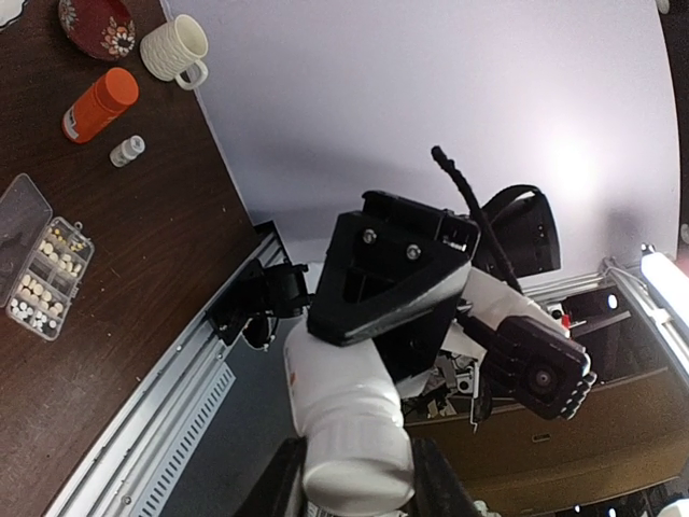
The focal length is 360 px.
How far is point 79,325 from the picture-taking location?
12.90 inches

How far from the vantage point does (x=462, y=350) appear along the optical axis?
0.650 feet

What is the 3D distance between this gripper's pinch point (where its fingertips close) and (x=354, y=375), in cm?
2.4

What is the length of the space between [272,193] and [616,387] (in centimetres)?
299.4

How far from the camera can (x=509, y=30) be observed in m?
0.522

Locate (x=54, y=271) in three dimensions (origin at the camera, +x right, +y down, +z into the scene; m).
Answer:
(-0.324, 0.003, 0.300)

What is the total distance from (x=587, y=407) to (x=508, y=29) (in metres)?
2.832

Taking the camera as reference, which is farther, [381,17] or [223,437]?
[381,17]

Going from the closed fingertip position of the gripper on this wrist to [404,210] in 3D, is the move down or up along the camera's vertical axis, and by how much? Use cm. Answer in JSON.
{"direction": "up", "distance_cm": 8.2}

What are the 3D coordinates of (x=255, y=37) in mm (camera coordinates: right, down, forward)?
(-197, -462, 603)

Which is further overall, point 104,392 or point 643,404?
point 643,404

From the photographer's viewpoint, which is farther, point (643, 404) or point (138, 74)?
point (643, 404)

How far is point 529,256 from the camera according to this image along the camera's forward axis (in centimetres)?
22.8

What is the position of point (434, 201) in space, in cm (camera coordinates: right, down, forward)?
(15.9, -13.5, 70.4)

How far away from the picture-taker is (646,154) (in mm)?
559

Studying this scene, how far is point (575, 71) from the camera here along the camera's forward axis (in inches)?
20.74

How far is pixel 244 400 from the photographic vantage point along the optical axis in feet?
1.892

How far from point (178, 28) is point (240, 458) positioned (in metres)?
0.729

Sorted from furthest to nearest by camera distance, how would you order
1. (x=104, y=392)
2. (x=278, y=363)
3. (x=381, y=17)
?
1. (x=278, y=363)
2. (x=381, y=17)
3. (x=104, y=392)

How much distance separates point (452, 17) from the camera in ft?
1.748

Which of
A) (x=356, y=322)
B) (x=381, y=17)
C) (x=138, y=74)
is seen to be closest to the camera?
(x=356, y=322)

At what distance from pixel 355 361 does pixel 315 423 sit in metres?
0.026

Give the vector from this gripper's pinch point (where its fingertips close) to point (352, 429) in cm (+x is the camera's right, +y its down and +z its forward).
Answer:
(-0.2, -1.5, -1.2)

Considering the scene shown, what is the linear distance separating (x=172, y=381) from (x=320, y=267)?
43.4 centimetres

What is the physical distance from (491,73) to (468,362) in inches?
25.60

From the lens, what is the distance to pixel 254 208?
2.556ft

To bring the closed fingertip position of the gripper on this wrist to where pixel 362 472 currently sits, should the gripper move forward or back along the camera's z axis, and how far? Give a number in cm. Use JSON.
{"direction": "back", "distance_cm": 1.8}
